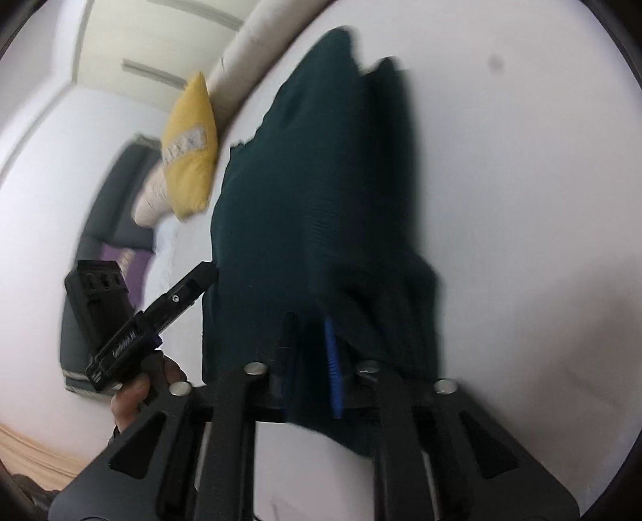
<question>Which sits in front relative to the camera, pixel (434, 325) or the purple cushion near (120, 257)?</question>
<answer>Pixel (434, 325) is closer.</answer>
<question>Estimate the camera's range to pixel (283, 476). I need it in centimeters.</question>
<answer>14.2 centimeters or so.</answer>
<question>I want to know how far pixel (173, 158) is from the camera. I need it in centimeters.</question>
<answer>Roughly 62.2 centimeters from the viewpoint.</answer>
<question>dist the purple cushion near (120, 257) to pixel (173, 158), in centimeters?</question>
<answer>Around 106.6 centimeters.</answer>
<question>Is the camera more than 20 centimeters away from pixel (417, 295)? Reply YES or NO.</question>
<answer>NO</answer>
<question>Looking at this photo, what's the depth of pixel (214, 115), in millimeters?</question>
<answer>640 millimeters or so.</answer>
